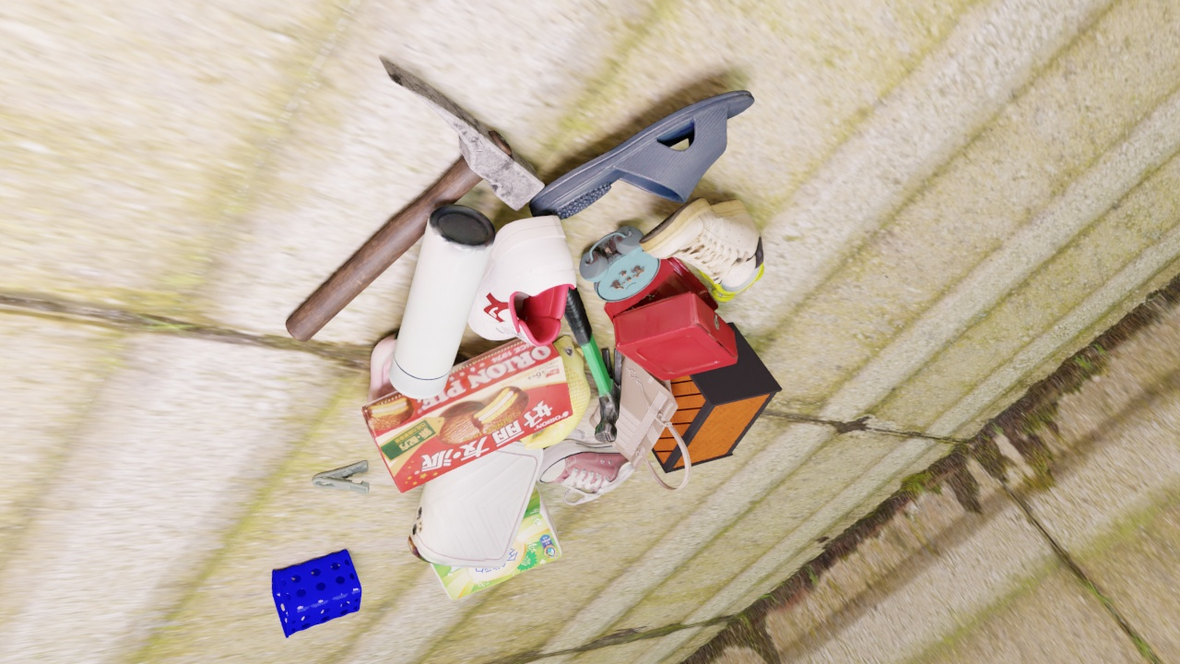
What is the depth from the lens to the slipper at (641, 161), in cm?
88.8
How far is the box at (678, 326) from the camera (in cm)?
115.2
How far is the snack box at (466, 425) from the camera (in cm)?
101.8
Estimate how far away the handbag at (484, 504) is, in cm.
118.9
